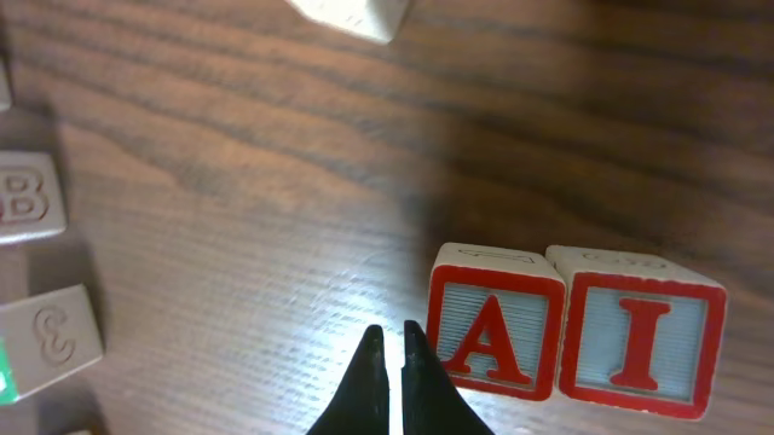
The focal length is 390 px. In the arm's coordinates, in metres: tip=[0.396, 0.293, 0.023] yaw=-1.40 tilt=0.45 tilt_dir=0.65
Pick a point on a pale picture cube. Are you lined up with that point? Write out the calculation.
Pale picture cube: at (50, 334)
Where the gripper would land: (403, 323)
Gap right in the picture ≈ -0.122 m
Gap up in the picture ≈ -0.008 m
Picture right, in the arm's axes = (cos(yaw), sin(yaw)) = (cos(-1.40), sin(-1.40)) = (0.170, -0.985)
Picture up, in the arm's axes = (-sin(yaw), cos(yaw)) = (0.985, 0.170)
Move = gap right * picture right + gap up * picture up = -0.122 * (0.170, -0.985) + (-0.008) * (0.985, 0.170) = (-0.029, 0.119) m
Goal = tip + move = (0.396, 0.293) + (-0.029, 0.119) = (0.367, 0.412) m
Length of the move = sqrt((-0.029)^2 + 0.119^2) = 0.122 m
Lined up (within 0.02 m)? 0.122 >= 0.02, so no
